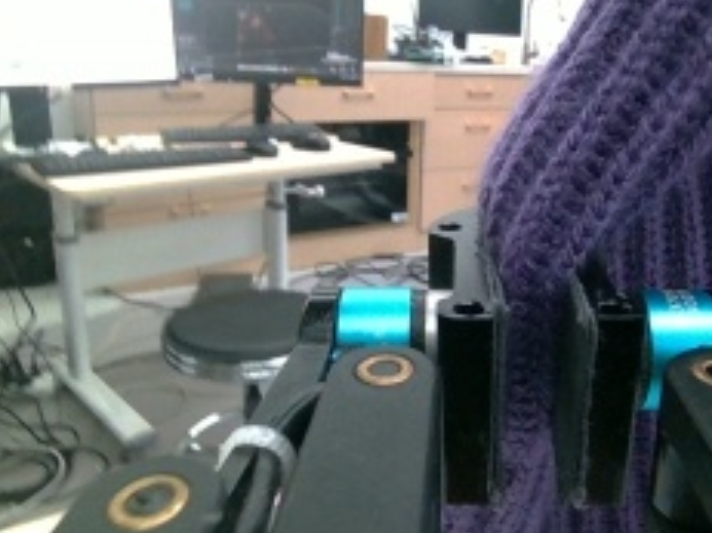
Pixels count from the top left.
the point at <124, 275> depth from viewpoint = 6ft.
the point at <368, 121> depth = 9ft.
the point at <426, 63> depth estimate = 10ft.
